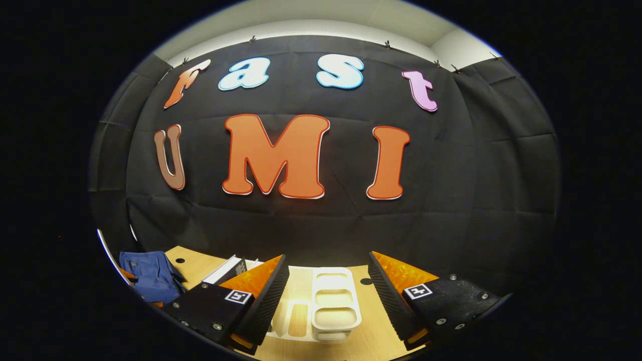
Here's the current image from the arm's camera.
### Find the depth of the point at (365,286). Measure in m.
Somewhere near 0.470 m.

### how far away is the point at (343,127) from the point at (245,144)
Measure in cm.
Straight line: 31.9 cm.

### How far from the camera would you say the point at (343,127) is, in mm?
481 mm.

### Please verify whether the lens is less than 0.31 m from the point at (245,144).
No

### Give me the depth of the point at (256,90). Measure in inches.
17.6 in.

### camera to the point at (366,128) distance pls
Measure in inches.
19.2 in from the camera.

